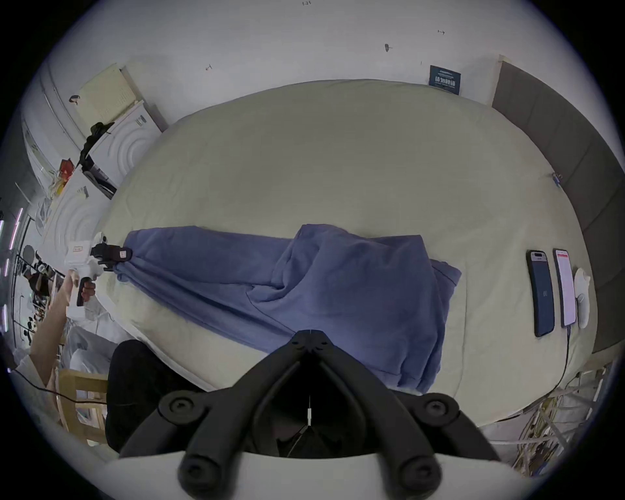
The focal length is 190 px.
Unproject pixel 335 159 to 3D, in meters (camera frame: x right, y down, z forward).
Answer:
(0.044, -0.170, 0.320)

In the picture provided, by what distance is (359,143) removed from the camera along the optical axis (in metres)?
0.34

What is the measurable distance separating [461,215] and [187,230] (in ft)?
1.55

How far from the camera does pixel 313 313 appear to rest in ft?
0.62

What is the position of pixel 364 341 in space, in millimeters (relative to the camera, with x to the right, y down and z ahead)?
(52, 91, 167)

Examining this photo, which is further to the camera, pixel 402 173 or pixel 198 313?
pixel 402 173

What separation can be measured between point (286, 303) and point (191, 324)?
16.7cm

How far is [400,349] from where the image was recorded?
0.16 metres

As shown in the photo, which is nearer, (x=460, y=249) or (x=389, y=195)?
(x=460, y=249)

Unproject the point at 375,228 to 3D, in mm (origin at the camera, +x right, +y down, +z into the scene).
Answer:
(87, -30, 244)

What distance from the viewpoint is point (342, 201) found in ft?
0.90

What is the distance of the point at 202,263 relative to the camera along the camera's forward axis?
10.31 inches

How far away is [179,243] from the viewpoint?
0.941ft

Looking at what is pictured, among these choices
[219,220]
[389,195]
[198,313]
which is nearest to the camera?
[198,313]

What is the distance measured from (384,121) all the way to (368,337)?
474mm

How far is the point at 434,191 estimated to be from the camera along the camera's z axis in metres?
0.25

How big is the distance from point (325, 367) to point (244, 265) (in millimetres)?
210

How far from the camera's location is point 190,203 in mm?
351

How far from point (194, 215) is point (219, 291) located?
0.637 feet

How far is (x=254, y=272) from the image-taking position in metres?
0.24

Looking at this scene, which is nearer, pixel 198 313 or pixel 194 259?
pixel 198 313

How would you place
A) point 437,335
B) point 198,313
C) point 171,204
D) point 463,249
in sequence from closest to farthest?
1. point 437,335
2. point 463,249
3. point 198,313
4. point 171,204

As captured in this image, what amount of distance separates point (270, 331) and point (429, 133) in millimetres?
512
